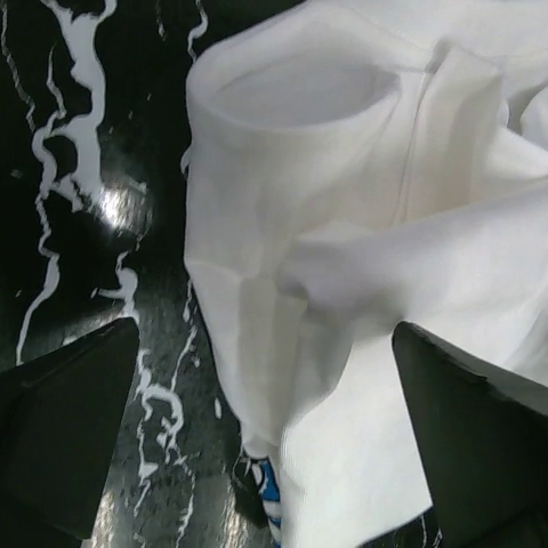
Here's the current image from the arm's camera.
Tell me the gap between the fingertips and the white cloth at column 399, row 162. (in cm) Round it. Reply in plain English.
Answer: The white cloth at column 399, row 162 is located 9 centimeters from the end effector's fingertips.
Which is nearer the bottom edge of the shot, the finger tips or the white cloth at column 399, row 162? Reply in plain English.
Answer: The finger tips are nearer the bottom of the shot than the white cloth at column 399, row 162.
